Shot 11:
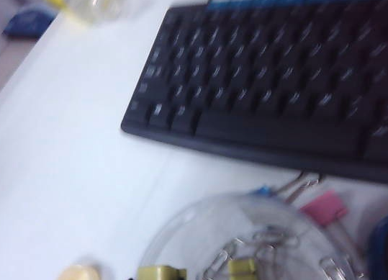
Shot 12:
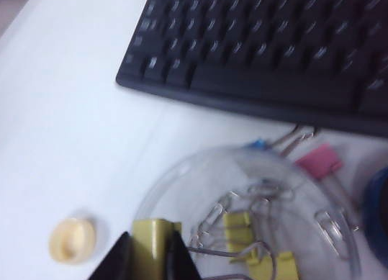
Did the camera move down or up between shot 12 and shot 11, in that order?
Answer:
up
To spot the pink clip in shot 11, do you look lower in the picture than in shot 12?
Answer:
yes
